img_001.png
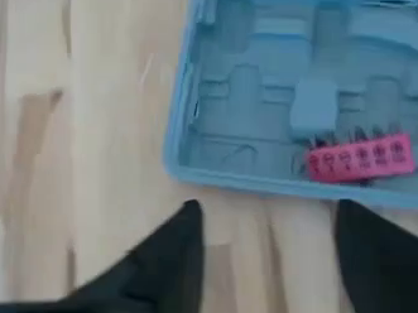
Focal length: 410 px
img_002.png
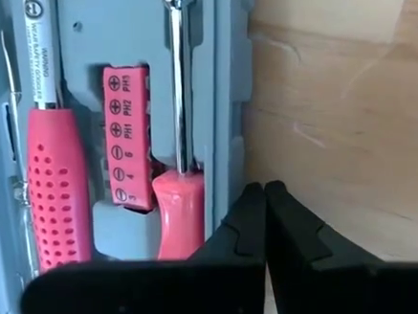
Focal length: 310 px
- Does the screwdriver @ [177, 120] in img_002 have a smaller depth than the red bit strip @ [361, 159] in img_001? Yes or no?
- Yes.
